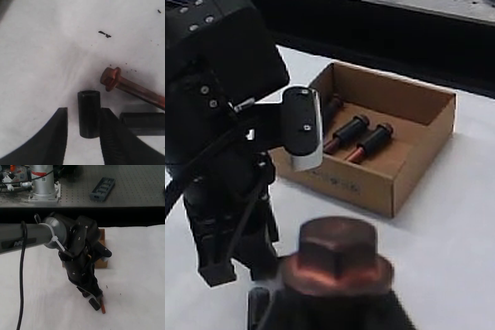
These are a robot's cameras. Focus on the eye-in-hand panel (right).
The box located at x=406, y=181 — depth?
It's 579 mm away.
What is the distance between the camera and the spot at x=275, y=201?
Close to 603 mm.
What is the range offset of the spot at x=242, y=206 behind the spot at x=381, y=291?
Approximately 317 mm.
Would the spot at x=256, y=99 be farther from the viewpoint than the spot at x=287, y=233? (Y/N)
N
